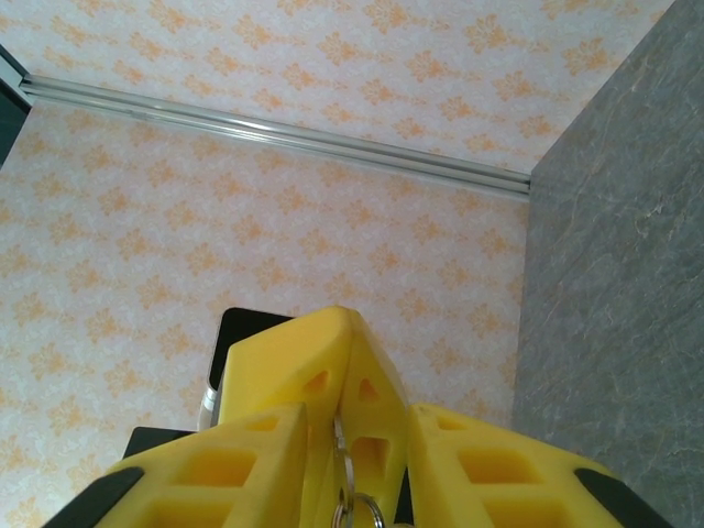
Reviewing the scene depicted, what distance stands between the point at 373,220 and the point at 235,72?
33.1 centimetres

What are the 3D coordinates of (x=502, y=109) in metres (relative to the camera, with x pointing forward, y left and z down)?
(0.633, -0.216, -0.223)

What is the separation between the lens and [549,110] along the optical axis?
61.2 cm

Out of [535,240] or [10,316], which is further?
[10,316]

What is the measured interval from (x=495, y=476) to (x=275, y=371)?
4.9 centimetres

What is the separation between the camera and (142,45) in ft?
2.19

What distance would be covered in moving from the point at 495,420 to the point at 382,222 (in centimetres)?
37.6

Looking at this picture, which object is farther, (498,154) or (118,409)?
(498,154)

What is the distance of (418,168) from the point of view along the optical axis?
78.1 centimetres

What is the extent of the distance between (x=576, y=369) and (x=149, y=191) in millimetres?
725

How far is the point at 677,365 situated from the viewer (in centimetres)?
32.0

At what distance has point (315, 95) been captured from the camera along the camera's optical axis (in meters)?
0.69

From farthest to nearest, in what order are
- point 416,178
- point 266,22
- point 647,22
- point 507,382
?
point 416,178 → point 507,382 → point 266,22 → point 647,22

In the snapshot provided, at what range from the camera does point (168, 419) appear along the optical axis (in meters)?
0.66

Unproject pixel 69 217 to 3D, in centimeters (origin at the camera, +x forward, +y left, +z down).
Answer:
(75.0, 50.5, -7.6)

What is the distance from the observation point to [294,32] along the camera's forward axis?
0.58 metres

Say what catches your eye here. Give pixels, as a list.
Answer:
- metal key ring (349, 488)

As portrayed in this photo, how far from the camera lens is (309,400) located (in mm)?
92
